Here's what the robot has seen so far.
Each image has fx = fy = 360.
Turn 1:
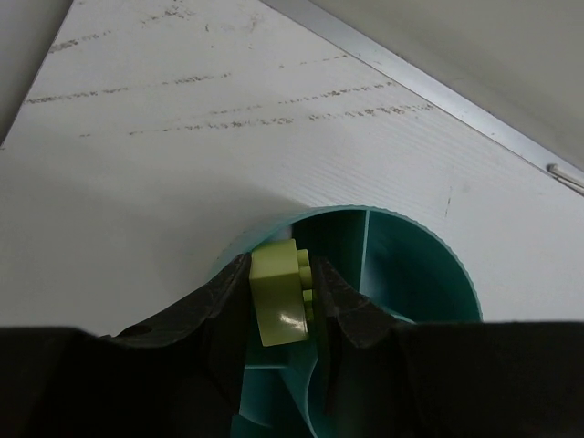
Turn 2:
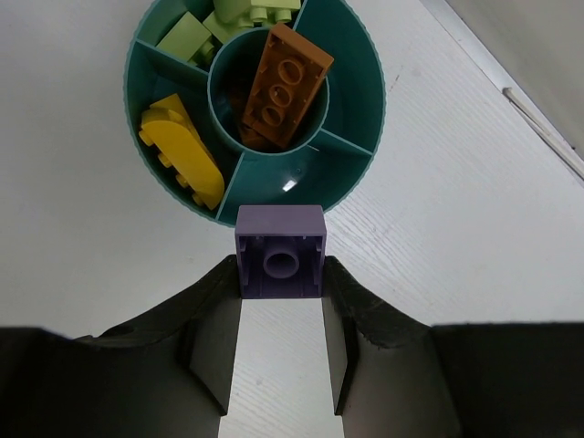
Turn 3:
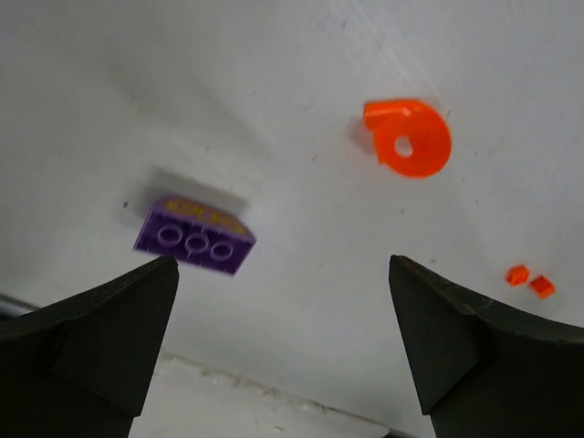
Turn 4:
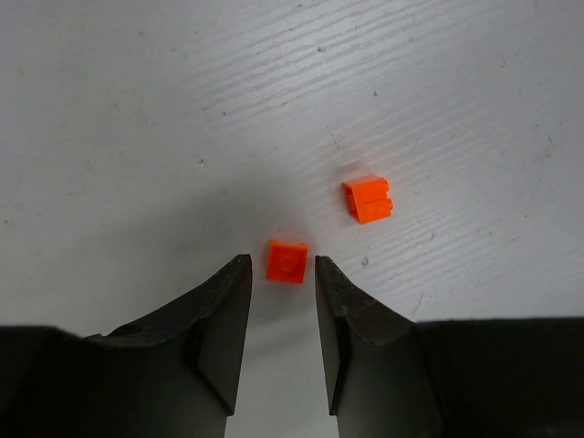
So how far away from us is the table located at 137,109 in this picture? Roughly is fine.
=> around 5 inches
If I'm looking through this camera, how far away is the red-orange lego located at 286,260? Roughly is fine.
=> around 6 inches
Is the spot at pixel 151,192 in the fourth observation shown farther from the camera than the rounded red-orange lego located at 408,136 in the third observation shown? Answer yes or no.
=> no
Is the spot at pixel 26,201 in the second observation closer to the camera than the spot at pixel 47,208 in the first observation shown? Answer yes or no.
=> no
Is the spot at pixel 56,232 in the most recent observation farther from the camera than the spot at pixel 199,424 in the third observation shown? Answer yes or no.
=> no
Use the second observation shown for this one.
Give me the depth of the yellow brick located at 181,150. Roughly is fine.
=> around 8 inches
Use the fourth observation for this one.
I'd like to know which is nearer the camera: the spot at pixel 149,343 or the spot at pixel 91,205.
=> the spot at pixel 149,343
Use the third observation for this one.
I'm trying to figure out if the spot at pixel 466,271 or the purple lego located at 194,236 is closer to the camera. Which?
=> the purple lego located at 194,236
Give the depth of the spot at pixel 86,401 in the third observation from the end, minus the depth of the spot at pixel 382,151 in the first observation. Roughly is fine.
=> -9 inches
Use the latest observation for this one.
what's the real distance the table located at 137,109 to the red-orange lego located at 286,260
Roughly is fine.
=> around 3 inches
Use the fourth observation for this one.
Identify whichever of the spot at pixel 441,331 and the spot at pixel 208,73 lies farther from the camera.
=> the spot at pixel 208,73
